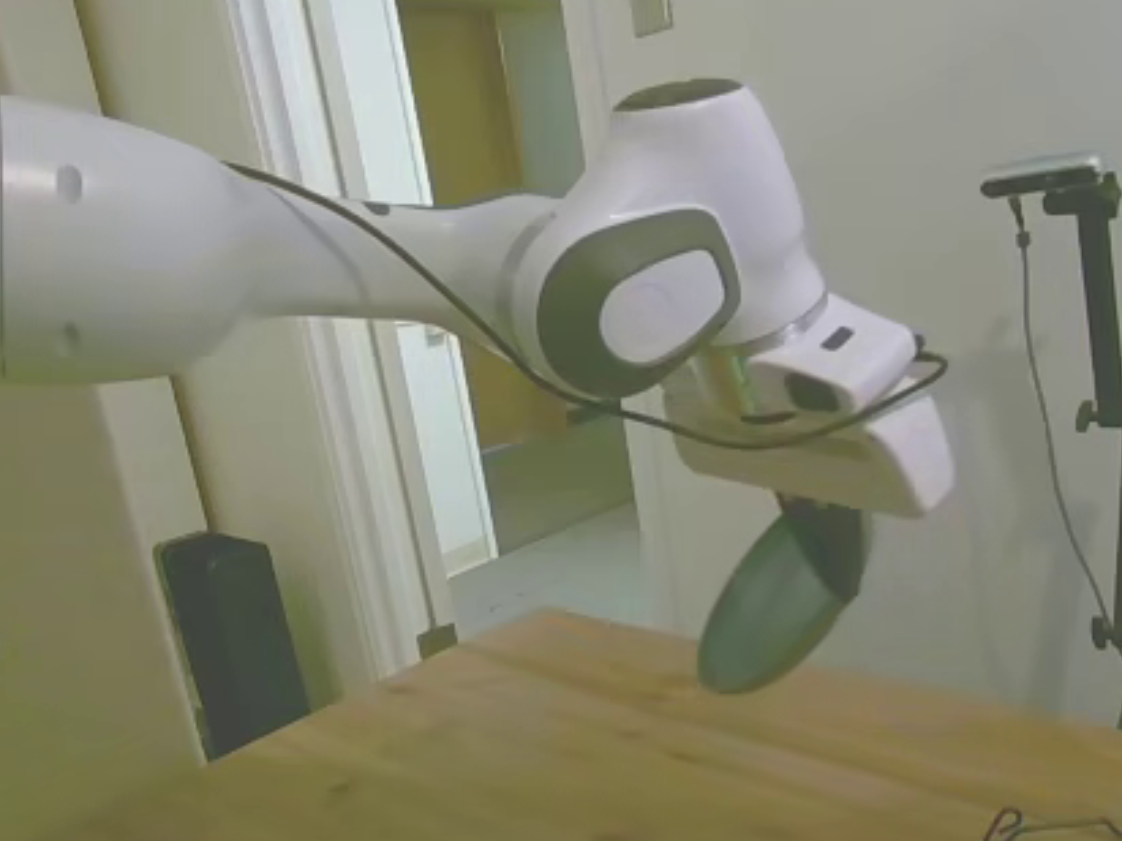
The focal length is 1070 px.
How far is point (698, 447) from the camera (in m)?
0.713
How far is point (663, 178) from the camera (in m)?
0.530
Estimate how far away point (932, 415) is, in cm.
59.8
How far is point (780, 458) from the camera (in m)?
0.661
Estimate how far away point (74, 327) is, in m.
0.398
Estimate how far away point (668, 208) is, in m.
0.529
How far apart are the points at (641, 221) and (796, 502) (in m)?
0.236
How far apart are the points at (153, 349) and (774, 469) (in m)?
0.364
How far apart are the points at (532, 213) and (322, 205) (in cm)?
10.5
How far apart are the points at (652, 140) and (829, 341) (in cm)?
14.4
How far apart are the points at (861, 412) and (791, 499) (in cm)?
12.5
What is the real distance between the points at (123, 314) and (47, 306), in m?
0.025
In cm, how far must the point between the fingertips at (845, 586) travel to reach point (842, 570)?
3.2
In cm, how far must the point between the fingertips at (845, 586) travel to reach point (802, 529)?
5.8
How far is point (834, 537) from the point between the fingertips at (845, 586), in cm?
5.9
